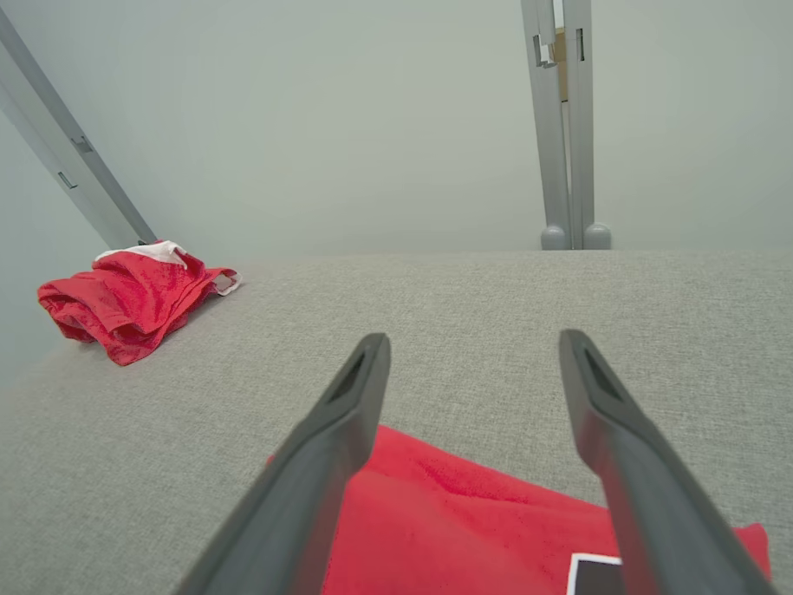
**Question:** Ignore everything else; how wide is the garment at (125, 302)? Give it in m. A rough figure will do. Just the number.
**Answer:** 0.16

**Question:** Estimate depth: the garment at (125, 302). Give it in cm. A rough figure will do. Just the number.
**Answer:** 40

